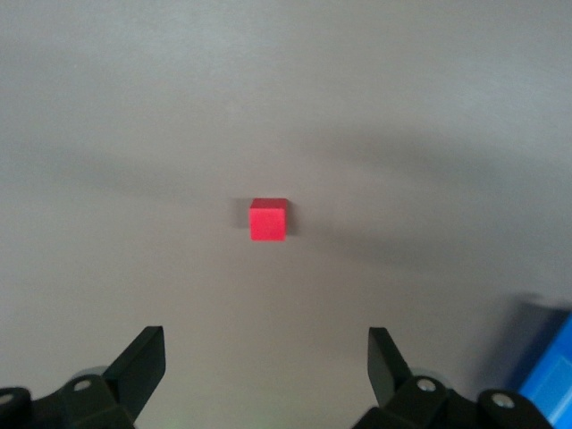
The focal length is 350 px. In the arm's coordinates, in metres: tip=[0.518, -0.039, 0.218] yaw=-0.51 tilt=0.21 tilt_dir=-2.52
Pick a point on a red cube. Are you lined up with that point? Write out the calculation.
Red cube: pixel (268, 220)
Spot straight below the gripper: (296, 221)
Gap right in the image ≈ -0.025 m
Gap up in the image ≈ 0.011 m
Image right, in the arm's axes = (cos(yaw), sin(yaw)) = (cos(-0.51), sin(-0.51)) = (0.873, -0.488)
Image up, in the arm's axes = (-sin(yaw), cos(yaw)) = (0.488, 0.873)
Move = gap right * image right + gap up * image up = -0.025 * (0.873, -0.488) + 0.011 * (0.488, 0.873) = (-0.016, 0.022) m
Goal = tip + move = (0.518, -0.039) + (-0.016, 0.022) = (0.502, -0.017) m
Distance to move = sqrt((-0.016)^2 + 0.022^2) = 0.027 m
Lined up (within 0.02 m)? 0.027 >= 0.02, so no
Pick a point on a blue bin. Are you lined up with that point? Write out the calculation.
Blue bin: pixel (550, 375)
Spot straight below the gripper: (296, 221)
Gap right in the image ≈ 0.272 m
Gap up in the image ≈ -0.162 m
Image right, in the arm's axes = (cos(yaw), sin(yaw)) = (cos(-0.51), sin(-0.51)) = (0.873, -0.488)
Image up, in the arm's axes = (-sin(yaw), cos(yaw)) = (0.488, 0.873)
Move = gap right * image right + gap up * image up = 0.272 * (0.873, -0.488) + (-0.162) * (0.488, 0.873) = (0.158, -0.274) m
Goal = tip + move = (0.518, -0.039) + (0.158, -0.274) = (0.676, -0.313) m
Distance to move = sqrt(0.158^2 + (-0.274)^2) = 0.316 m
Lined up (within 0.02 m)? 0.316 >= 0.02, so no
